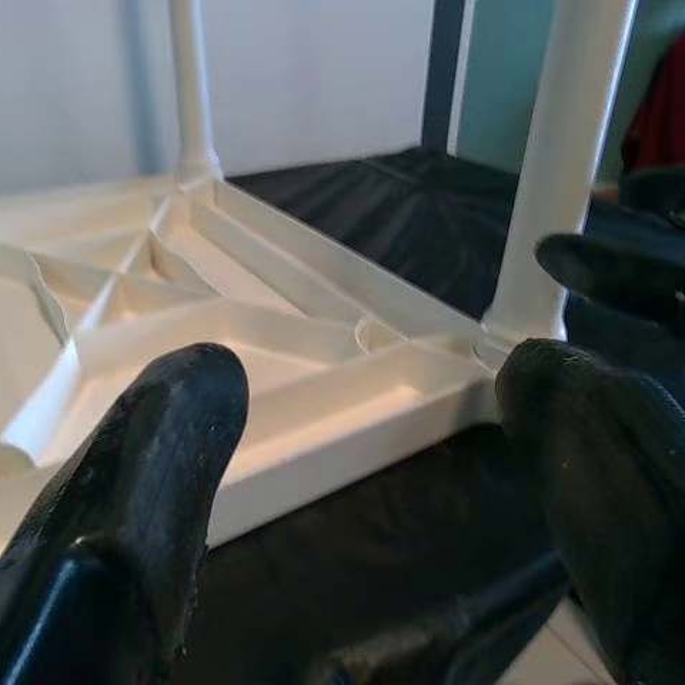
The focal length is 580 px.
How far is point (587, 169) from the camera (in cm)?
28.3
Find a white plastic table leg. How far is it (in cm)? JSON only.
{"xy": [588, 34], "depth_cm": 25.4}
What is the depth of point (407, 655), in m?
0.23
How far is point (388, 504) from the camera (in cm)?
29.9
